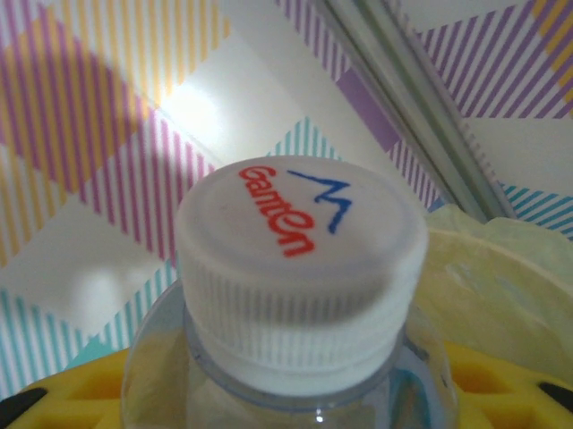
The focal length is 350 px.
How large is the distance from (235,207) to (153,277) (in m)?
0.258

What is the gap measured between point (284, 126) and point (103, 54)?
144mm

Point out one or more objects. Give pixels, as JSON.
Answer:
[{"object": "clear bottle", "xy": [300, 259]}]

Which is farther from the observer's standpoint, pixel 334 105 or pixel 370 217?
pixel 334 105

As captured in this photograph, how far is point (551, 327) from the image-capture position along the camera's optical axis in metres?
0.159

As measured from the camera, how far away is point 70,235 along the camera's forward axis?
10.51 inches

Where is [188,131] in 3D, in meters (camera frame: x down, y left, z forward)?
(-0.066, 0.074, 0.277)

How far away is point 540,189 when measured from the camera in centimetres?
31.2

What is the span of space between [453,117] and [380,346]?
1.015 feet

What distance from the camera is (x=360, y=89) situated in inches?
12.52

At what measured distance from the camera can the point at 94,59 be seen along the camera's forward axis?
0.241m

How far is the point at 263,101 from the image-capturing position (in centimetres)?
29.1

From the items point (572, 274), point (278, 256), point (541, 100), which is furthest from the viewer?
point (541, 100)

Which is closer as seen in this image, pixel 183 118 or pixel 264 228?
pixel 264 228

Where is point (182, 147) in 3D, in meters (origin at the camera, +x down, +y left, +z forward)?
(-0.055, 0.079, 0.279)

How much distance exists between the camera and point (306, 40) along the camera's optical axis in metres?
0.289

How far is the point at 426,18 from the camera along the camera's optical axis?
10.02 inches

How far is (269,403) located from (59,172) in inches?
10.10
